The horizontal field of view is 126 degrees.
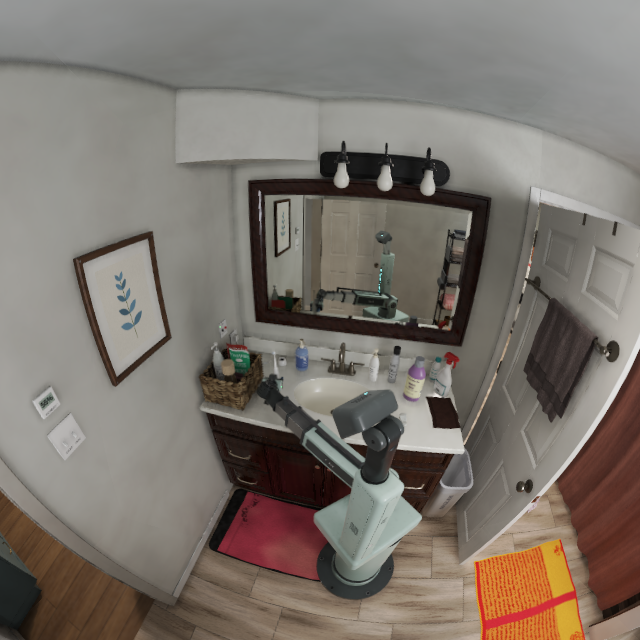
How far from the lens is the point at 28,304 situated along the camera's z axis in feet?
1.606

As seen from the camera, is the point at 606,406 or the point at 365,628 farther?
the point at 365,628

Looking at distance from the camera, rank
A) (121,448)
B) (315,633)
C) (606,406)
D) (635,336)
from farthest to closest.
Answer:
1. (315,633)
2. (121,448)
3. (606,406)
4. (635,336)

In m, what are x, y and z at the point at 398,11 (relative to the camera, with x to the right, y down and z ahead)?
(0.179, -0.705, 0.377)

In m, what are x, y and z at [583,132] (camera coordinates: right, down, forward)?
(1.213, -0.863, 0.738)

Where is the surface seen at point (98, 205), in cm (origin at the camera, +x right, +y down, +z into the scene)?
(-69.3, -35.8, 67.7)

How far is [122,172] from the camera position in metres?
0.735

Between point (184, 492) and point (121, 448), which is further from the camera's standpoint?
point (184, 492)

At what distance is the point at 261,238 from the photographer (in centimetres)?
155.8

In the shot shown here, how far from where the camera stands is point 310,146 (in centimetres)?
127.1

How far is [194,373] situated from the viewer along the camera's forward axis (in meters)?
1.370

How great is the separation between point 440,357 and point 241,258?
4.384 ft

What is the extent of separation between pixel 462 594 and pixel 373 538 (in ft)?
4.396

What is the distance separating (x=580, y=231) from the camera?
0.797 metres

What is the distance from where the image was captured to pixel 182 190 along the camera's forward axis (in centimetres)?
107.7

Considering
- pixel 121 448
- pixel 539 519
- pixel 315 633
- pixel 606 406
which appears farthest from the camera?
pixel 539 519

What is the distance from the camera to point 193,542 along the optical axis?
130.7 centimetres

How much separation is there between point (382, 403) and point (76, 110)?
3.716 feet

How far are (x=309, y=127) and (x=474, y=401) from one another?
1937 millimetres

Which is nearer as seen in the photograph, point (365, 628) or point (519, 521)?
point (365, 628)

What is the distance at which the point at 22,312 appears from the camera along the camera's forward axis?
0.472 m

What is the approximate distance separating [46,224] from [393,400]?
0.984m

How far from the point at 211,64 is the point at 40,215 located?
2.366 feet
